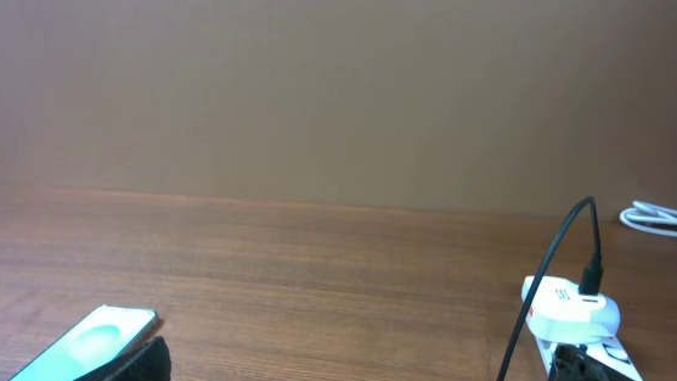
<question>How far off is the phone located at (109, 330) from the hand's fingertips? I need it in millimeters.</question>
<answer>roughly 361 mm</answer>
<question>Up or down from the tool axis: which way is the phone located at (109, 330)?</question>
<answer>down</answer>
